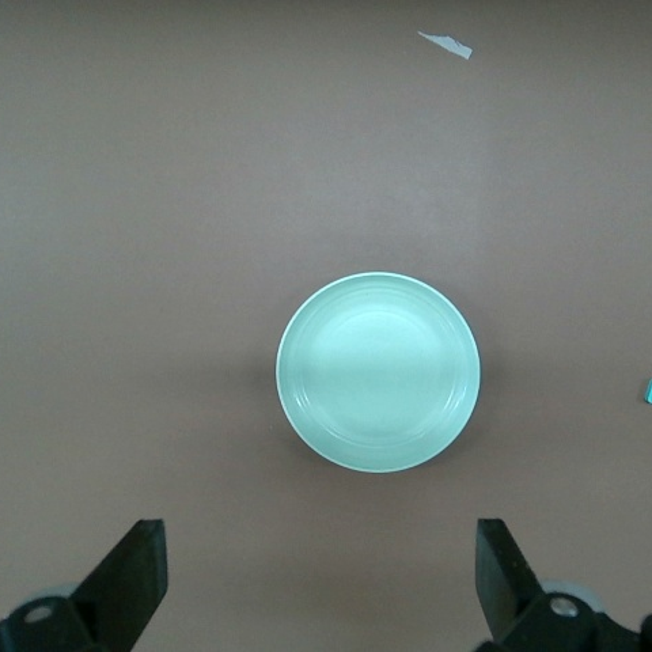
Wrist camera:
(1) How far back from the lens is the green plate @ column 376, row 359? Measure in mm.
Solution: 529
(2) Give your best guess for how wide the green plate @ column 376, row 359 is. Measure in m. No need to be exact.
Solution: 0.20
